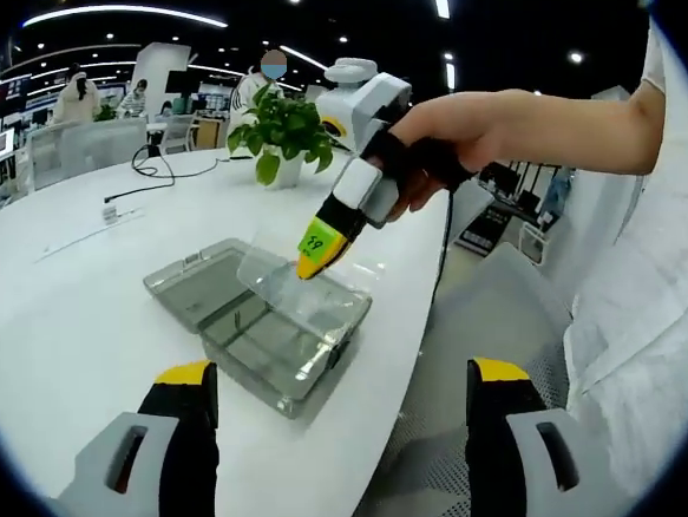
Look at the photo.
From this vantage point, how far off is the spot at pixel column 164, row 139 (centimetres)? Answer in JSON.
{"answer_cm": 196.4}
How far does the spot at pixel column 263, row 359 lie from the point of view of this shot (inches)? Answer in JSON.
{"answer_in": 9.2}
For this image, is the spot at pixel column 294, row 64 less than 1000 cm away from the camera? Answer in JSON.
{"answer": true}
